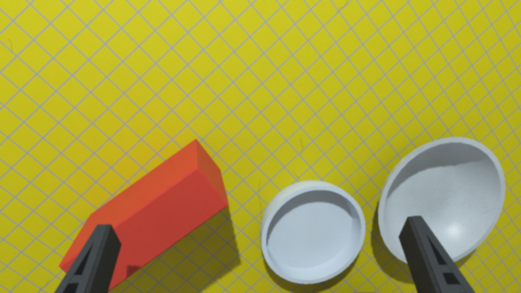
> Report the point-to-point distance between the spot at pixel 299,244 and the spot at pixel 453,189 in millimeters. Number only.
105
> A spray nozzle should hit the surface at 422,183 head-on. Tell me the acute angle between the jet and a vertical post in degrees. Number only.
0
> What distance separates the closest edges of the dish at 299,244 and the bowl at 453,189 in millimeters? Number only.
7
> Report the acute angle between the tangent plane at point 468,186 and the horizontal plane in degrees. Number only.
43
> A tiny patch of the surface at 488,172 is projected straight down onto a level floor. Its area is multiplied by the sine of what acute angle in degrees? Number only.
29
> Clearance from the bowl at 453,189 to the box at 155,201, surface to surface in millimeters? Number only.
88
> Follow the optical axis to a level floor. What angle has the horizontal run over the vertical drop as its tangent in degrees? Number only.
18
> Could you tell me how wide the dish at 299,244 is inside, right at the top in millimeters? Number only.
57
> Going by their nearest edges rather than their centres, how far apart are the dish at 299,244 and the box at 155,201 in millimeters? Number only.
34
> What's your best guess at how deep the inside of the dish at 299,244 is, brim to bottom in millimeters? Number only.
11
